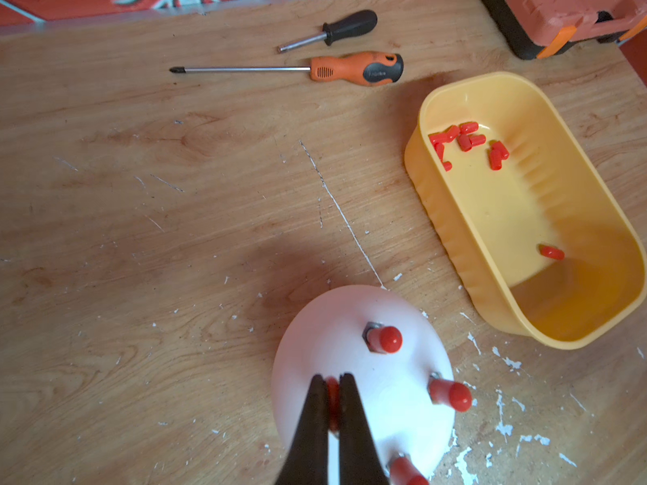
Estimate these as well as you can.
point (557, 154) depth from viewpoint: 28.7 cm
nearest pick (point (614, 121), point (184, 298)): point (184, 298)
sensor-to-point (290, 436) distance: 14.0 cm
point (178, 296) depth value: 24.0 cm
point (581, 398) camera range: 27.1 cm
